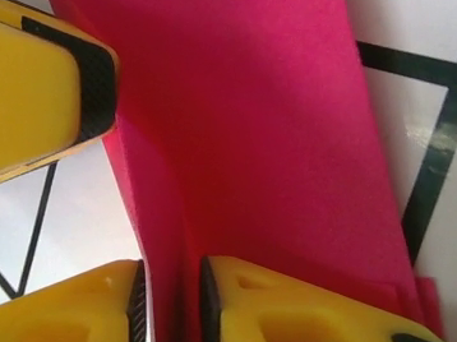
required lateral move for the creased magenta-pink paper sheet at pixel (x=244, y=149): Right.
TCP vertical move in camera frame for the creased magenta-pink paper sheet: Up.
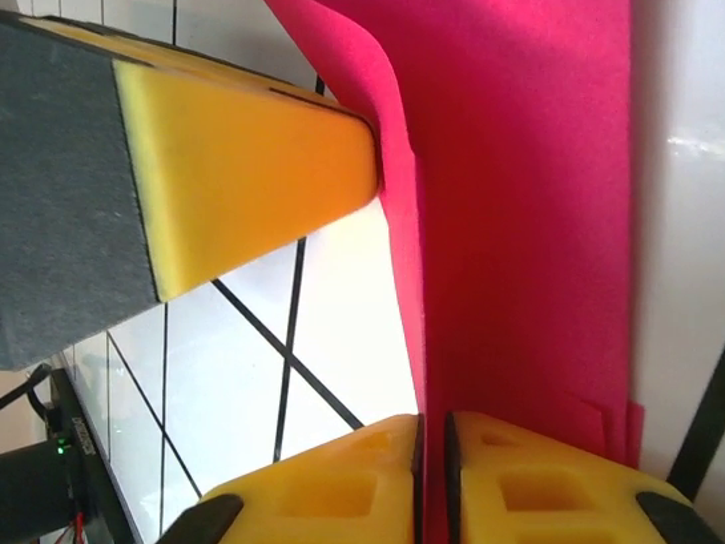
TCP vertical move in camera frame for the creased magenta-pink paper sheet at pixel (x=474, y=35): Up.
